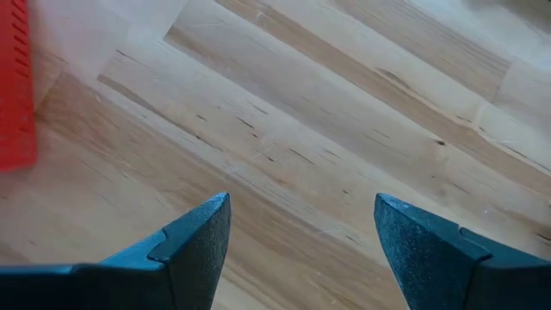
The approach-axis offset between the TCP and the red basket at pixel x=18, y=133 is 0.06 m.
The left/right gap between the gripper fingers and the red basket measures 0.17 m to the left.
